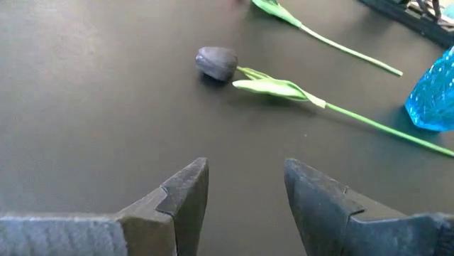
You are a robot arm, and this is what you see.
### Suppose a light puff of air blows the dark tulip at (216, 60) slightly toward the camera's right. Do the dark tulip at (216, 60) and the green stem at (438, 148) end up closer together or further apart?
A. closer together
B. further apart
A.

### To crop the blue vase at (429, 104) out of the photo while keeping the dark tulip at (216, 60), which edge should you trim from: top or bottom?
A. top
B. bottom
B.

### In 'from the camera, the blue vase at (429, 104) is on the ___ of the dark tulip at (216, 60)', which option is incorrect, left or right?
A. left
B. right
A.

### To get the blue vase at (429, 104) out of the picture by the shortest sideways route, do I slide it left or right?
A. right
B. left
A.

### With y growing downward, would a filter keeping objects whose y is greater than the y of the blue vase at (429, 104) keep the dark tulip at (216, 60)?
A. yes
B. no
B.

